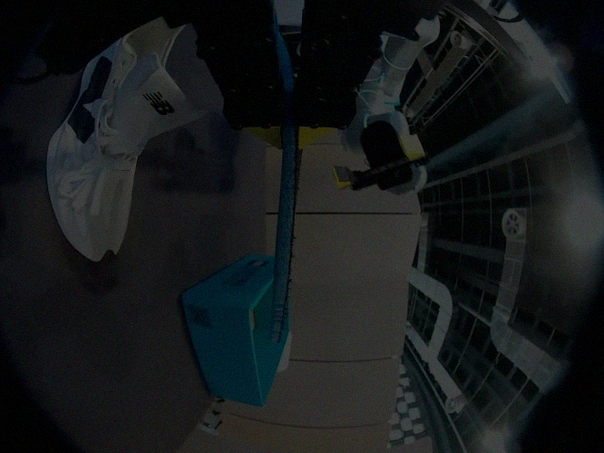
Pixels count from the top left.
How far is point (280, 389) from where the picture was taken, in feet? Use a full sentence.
The z-distance from the camera to point (280, 389) is 4.7 feet.
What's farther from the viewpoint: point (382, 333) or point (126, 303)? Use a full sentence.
Of point (382, 333) and point (126, 303), the more remote from the camera is point (382, 333).
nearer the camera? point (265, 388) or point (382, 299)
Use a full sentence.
Between point (265, 388) and point (382, 299), the one more in the foreground is point (265, 388).
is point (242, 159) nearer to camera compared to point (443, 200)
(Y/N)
Y
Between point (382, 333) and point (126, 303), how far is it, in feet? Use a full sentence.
Measured in 3D, the distance from point (126, 303) to point (382, 333) is 6.4 feet.
